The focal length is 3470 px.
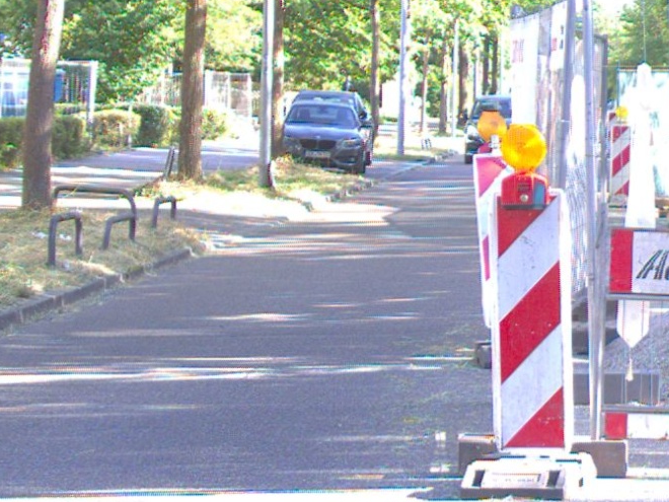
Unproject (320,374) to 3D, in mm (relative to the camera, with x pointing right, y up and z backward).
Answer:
(-77, -706, -20038)

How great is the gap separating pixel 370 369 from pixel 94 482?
5.68 meters

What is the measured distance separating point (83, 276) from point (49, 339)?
501 centimetres

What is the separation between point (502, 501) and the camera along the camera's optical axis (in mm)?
13318

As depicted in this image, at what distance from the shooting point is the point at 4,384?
19.8m

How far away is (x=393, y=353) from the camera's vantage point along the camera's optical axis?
21.7 metres

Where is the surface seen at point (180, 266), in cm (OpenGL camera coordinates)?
(-141, -14, -3217)

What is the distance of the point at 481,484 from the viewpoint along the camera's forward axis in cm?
1412

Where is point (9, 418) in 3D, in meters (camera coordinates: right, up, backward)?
(-1.63, -0.84, -17.66)

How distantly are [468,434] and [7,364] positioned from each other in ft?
18.7

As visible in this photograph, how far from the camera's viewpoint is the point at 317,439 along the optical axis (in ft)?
53.6

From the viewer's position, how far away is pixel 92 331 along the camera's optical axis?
24230 millimetres

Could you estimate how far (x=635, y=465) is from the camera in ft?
46.0

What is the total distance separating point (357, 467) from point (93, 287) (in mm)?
13014

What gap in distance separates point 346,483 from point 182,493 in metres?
0.71

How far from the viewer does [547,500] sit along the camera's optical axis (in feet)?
43.6

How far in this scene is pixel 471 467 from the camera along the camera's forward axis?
14719mm
